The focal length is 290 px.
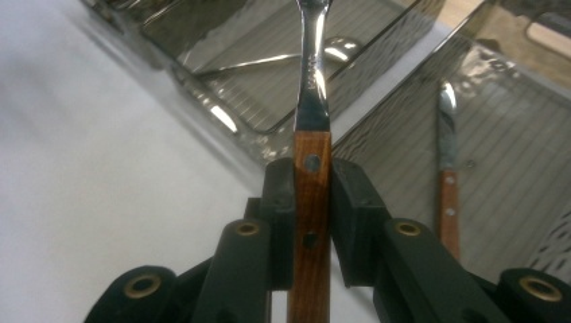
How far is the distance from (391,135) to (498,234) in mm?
117

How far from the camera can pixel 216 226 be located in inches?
9.76

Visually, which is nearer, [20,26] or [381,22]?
[381,22]

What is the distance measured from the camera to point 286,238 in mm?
71

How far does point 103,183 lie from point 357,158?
23.4cm

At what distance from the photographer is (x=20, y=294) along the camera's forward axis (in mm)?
233

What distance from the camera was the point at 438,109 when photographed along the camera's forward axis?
0.926 feet

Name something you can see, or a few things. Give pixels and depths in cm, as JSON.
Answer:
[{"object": "knife", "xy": [446, 167], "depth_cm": 25.5}, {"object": "fork", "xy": [310, 154], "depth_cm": 8.7}]

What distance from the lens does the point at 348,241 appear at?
7.4cm

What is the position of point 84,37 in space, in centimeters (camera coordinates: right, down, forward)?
(-24.0, -15.1, 34.8)

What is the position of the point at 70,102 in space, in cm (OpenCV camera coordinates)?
(-22.7, -6.3, 30.9)

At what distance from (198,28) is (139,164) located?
5.62 inches

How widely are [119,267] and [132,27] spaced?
21.1cm

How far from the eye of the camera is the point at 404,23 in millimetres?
245

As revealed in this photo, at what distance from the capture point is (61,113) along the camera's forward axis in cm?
30.3

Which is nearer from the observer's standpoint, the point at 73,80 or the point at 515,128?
the point at 515,128

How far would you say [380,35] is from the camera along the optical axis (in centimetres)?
22.4

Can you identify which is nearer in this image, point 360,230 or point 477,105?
point 360,230
